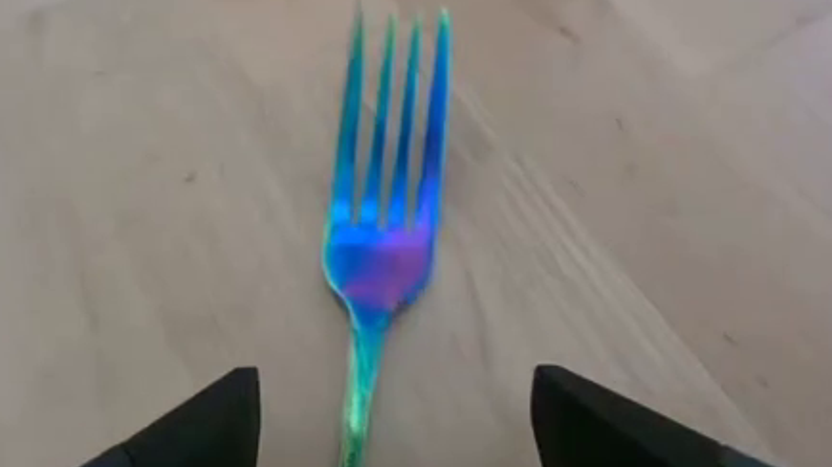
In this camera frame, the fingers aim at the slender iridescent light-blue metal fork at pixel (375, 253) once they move up.
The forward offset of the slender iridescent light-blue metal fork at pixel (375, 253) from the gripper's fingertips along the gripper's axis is 3.3 centimetres.
